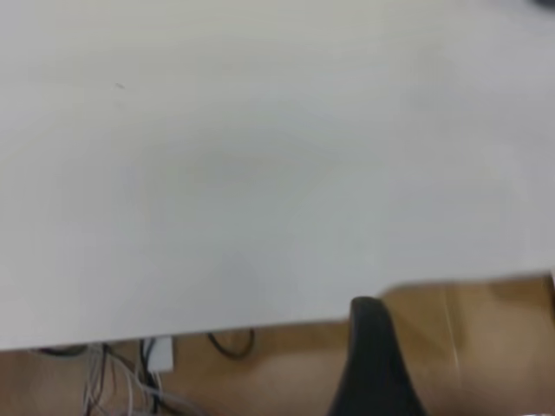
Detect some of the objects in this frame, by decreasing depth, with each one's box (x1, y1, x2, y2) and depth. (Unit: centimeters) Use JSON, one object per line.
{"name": "black cable", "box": [207, 328, 256, 361], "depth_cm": 129.8}
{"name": "white power strip", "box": [144, 336, 174, 373], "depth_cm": 129.0}

